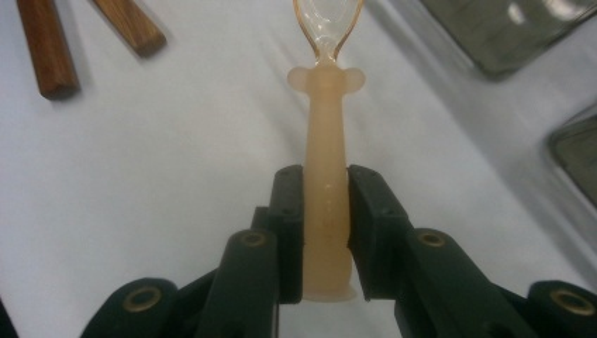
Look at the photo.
Operator: Which object has the greater depth, the surface at 276,261 or the surface at 148,72? Answer in JSON.
Robot: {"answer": "surface at 148,72"}
Operator: If I'm looking through this camera, how far away is the surface at 199,35? [centimetres] Answer in JSON.
Robot: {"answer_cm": 15.6}
Operator: The surface at 334,279 is how far from the camera? [centimetres] Answer in JSON.
Robot: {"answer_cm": 7.9}
Operator: I want to know how far the surface at 142,85 is from the camera. [centimetres] Answer in JSON.
Robot: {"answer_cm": 15.2}
Operator: How far away from the viewer does the surface at 65,68 sit? [centimetres] Answer in JSON.
Robot: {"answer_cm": 14.5}
Operator: Let me know the depth of the surface at 38,41. [centimetres] Answer in JSON.
Robot: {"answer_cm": 14.6}
Operator: What is the distance between the surface at 65,68 and the surface at 148,72, measured point to point? [centimetres] Answer in JSON.
Robot: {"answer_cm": 3.7}
